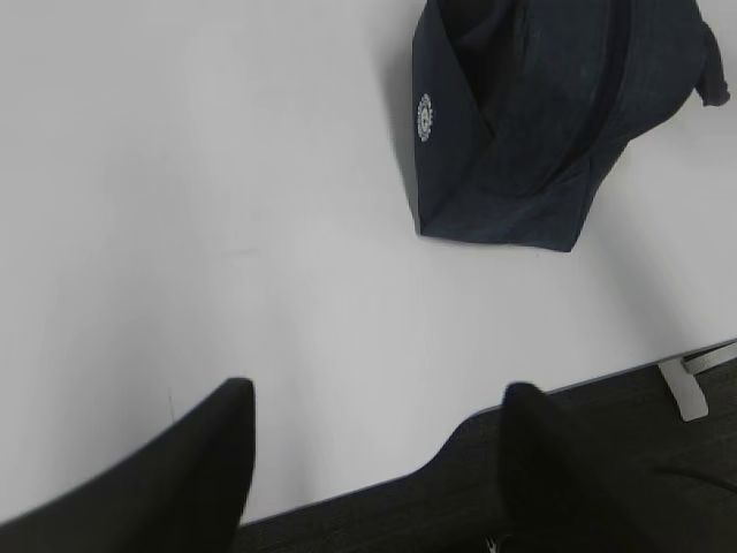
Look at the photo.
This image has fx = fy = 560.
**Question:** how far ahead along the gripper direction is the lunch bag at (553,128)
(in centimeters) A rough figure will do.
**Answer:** 23 cm

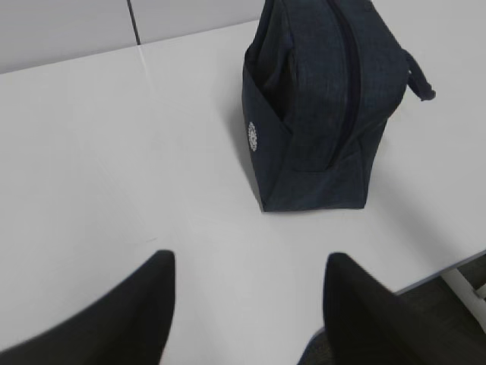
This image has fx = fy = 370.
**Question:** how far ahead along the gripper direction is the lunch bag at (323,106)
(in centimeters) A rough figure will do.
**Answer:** 23 cm

